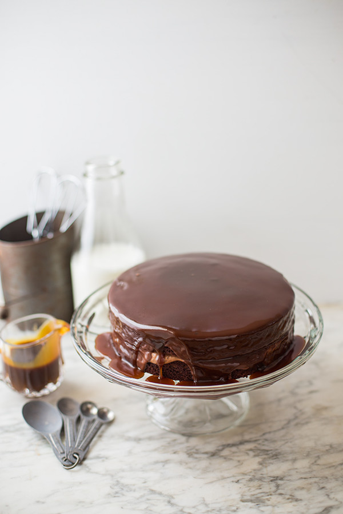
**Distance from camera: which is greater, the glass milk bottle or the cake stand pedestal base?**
the glass milk bottle

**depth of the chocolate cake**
87.1 cm

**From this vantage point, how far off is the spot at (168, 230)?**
118.4 cm

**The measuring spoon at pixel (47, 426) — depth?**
94.7 cm

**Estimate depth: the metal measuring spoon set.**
94.1 cm

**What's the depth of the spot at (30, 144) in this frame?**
114.4 cm

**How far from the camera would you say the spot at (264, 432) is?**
93.6 cm

